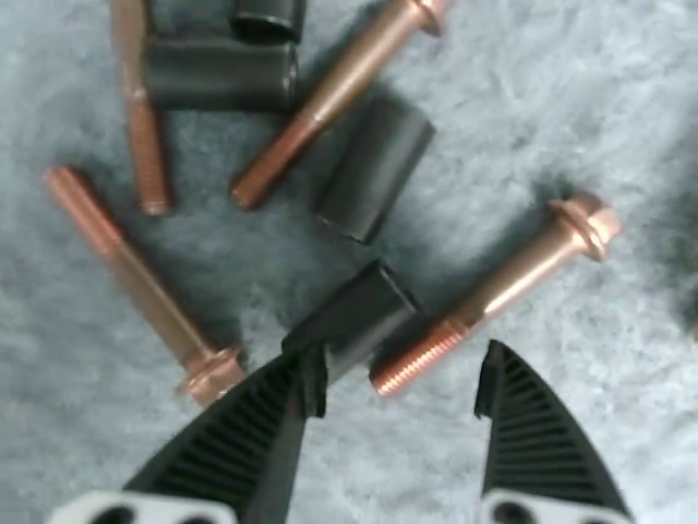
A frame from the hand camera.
The distance of the sleeve at (356, 316) from the point at (414, 96) is about 5.9 cm.
The point at (249, 47) sits 11.7 cm from the camera.
The estimated distance from the point at (320, 288) to the point at (249, 47) is 6.2 cm.
